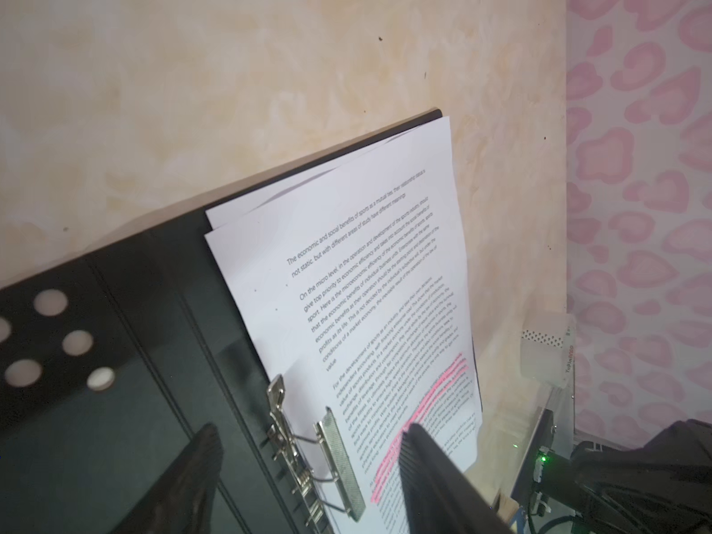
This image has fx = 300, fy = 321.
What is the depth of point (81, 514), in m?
0.105
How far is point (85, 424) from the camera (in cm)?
10.4
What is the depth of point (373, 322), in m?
0.201
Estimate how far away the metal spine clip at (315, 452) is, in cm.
16.5
